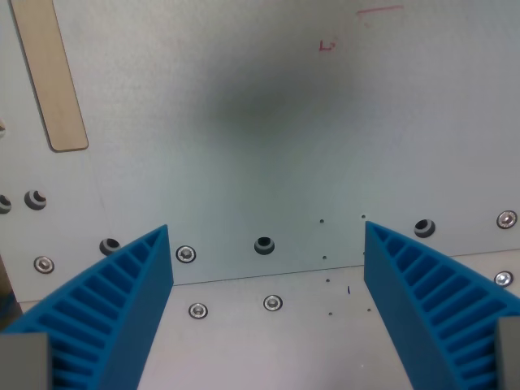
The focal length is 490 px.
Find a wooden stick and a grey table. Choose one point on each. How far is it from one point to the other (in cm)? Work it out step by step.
Wooden stick: pixel (50, 73), depth ≈ 37.3 cm
Grey table: pixel (244, 146), depth ≈ 39.6 cm
Gap in the image plane ≈ 15.3 cm
Depth gap = 39.6 − 37.3 = 2.3 cm
Distance = √(gap in the image plane² + depth gap²) = √(15.3² + 2.3²) = 15.5 cm
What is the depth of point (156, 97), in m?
0.380
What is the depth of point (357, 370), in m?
0.481
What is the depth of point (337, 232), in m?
0.427
